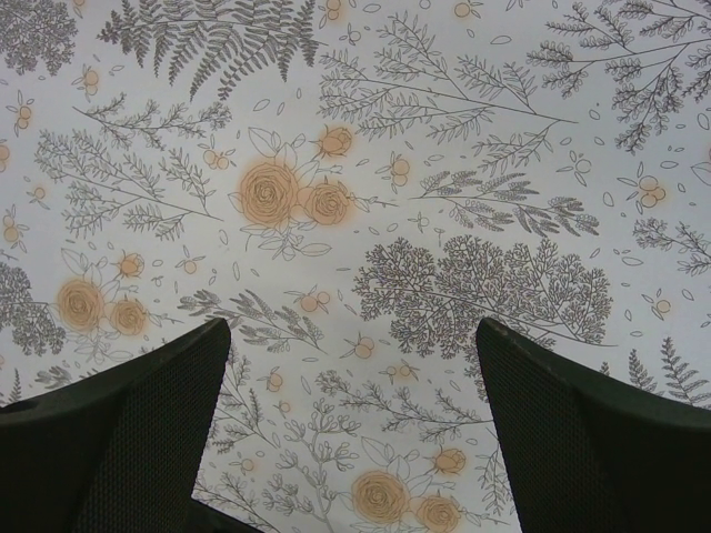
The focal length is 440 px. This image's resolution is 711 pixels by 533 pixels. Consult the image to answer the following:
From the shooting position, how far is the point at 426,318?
0.916ft

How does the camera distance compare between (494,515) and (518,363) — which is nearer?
(518,363)

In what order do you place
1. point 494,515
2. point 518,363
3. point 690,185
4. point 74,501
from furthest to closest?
point 494,515 → point 690,185 → point 518,363 → point 74,501

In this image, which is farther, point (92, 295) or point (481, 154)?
point (92, 295)

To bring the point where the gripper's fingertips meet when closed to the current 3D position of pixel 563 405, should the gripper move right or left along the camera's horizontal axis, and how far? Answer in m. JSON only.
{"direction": "right", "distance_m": 0.043}

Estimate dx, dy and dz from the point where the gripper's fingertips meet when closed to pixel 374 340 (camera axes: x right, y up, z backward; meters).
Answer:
(0.014, -0.026, -0.138)

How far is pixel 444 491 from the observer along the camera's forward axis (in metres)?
0.290

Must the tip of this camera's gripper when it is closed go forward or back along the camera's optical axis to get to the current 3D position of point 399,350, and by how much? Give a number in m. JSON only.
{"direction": "forward", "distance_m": 0.136}

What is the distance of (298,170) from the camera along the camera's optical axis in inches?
11.17

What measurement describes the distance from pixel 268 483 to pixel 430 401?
0.134 m

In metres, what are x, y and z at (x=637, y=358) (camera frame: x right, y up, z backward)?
(0.168, -0.052, -0.258)

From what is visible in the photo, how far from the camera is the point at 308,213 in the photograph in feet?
0.937

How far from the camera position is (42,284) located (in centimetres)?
32.9

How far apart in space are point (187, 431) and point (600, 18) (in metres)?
0.289

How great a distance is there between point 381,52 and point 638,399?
9.71 inches

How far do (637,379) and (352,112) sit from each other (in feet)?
0.780

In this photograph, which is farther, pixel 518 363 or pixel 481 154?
pixel 481 154

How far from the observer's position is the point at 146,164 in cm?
30.3

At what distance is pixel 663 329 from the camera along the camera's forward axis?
254mm

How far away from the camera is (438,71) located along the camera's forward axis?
10.29 inches

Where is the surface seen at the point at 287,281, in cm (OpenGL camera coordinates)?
(-4.6, -0.7, -29.3)

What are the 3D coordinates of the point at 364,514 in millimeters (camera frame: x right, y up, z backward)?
(6, -170, -302)

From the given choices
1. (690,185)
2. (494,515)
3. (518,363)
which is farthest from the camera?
(494,515)

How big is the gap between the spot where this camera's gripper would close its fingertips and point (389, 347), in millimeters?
142

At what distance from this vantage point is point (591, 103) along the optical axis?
9.76 inches

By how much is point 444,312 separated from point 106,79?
282mm

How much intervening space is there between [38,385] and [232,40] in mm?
301
